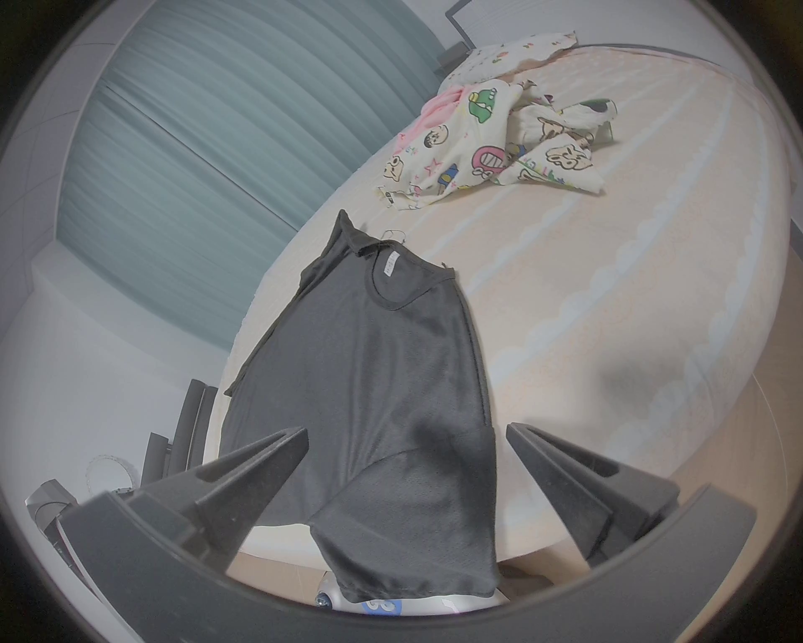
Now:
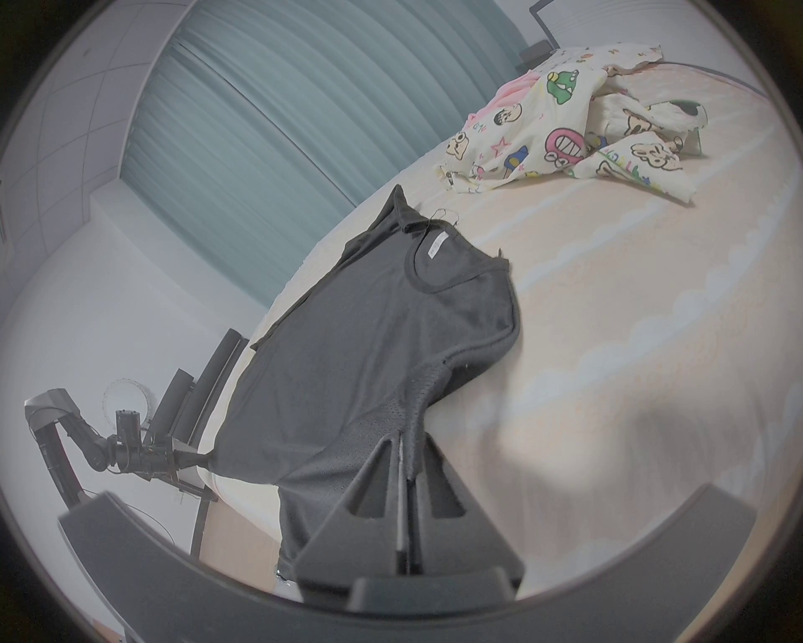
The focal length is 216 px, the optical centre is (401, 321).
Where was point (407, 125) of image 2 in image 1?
[336, 143]
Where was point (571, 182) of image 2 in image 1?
[497, 190]
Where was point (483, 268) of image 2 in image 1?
[435, 280]
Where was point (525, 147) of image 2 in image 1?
[454, 165]
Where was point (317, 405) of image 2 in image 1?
[319, 430]
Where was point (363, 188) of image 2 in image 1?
[301, 211]
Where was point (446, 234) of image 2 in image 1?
[396, 253]
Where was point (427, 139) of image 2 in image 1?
[357, 153]
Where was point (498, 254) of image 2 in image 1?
[443, 265]
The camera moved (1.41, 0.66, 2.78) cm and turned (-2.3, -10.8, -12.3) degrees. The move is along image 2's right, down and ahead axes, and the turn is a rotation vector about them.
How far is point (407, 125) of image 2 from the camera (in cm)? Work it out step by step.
Match in image 1: (336, 143)
Lens distortion: too large to triangulate
Estimated depth: about 111.0 cm
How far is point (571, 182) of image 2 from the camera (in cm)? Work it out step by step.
Match in image 1: (497, 190)
Lens distortion: too large to triangulate
Estimated depth: about 15.6 cm
